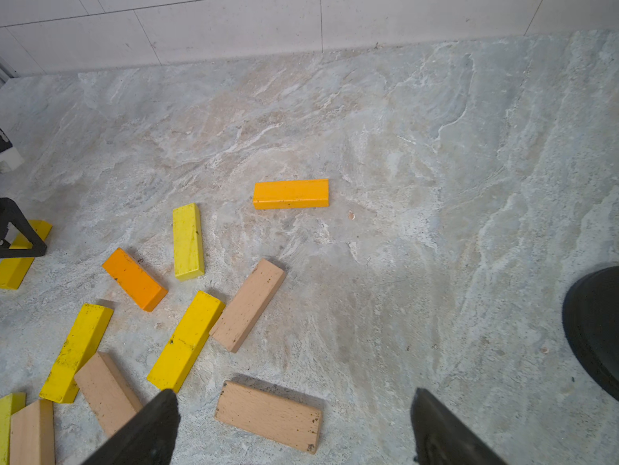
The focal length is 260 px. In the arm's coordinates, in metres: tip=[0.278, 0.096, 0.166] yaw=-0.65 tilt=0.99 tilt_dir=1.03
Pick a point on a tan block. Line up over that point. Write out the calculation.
Tan block: at (270, 416)
Where the gripper would land: (320, 406)
Gap right in the image ~ -0.042 m
Gap up in the image ~ -0.006 m
Image right, in the arm's axes = (cos(yaw), sin(yaw)) = (cos(-0.65), sin(-0.65)) = (0.796, -0.605)
Image up, in the arm's axes = (-sin(yaw), cos(yaw)) = (0.605, 0.796)
Move = gap right * image right + gap up * image up = -0.042 * (0.796, -0.605) + (-0.006) * (0.605, 0.796) = (-0.037, 0.021) m
Goal = tip + move = (0.278, 0.096) + (-0.037, 0.021) = (0.241, 0.117) m
Distance to move = sqrt((-0.037)**2 + 0.021**2) = 0.043 m
Lined up already (within 0.02 m)? 0.043 >= 0.02, so no
